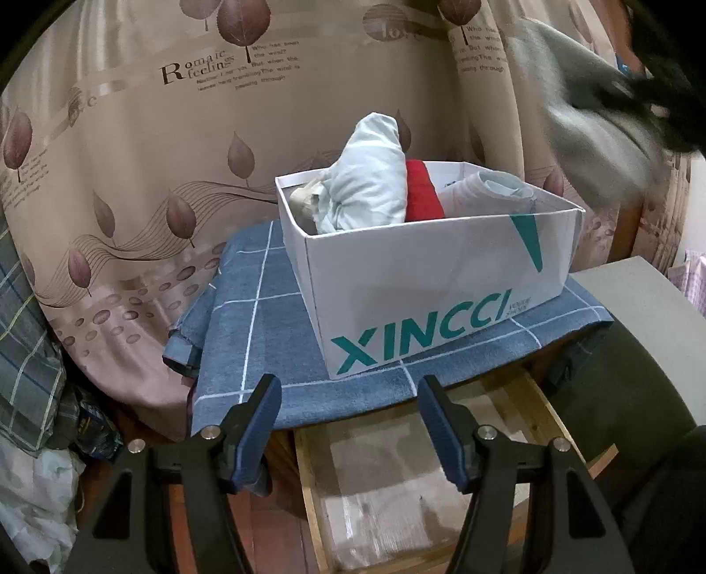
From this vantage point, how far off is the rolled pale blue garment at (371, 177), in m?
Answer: Approx. 0.173 meters.
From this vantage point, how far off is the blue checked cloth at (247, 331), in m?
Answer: Approx. 0.252 meters.
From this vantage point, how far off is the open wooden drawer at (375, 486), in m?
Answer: Approx. 0.309 meters.
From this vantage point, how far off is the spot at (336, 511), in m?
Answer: Approx. 0.281 meters.
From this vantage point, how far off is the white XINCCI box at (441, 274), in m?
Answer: Approx. 0.168 meters.
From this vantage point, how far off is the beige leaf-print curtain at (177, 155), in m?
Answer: Approx. 0.355 meters.
